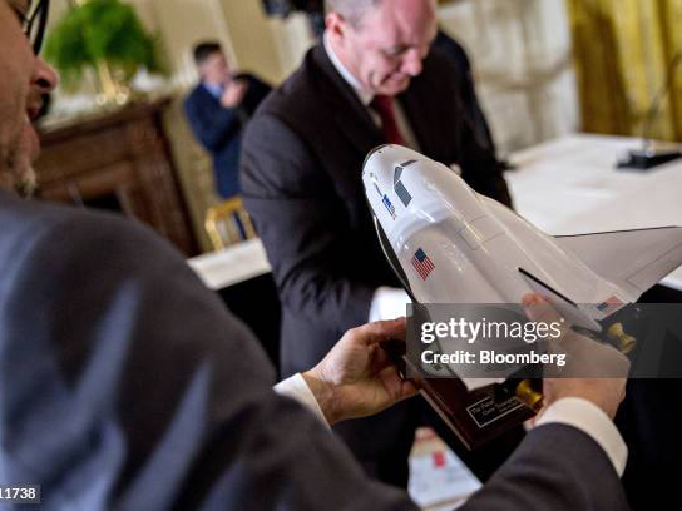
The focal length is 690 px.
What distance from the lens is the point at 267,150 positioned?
1030 mm

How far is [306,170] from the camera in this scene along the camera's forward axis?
3.18ft

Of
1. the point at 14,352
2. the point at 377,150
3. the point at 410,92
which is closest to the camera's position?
the point at 14,352

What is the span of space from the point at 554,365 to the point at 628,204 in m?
1.00

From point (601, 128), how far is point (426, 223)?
310cm

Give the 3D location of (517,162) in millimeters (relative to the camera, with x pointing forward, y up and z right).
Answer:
(2101, 283, 534)

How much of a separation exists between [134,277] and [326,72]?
0.68 m

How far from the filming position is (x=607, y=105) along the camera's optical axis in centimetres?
329

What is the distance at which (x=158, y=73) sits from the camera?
12.9ft

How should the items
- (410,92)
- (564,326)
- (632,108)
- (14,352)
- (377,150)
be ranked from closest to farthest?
(14,352)
(564,326)
(377,150)
(410,92)
(632,108)

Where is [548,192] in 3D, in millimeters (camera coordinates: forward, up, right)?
(1614, 147, 483)

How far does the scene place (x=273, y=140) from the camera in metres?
1.02

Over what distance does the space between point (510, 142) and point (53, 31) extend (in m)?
2.37

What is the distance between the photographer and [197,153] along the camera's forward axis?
4.14m

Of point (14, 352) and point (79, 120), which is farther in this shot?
point (79, 120)

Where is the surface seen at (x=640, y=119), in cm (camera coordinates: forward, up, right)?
(314, 62, 135)

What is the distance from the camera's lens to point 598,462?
1.59 feet

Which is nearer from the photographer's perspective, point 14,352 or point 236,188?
point 14,352

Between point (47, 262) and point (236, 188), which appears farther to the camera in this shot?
point (236, 188)

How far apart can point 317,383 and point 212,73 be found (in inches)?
112

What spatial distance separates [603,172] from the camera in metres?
1.74

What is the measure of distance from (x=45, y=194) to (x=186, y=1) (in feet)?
4.44

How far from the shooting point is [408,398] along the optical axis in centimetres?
76
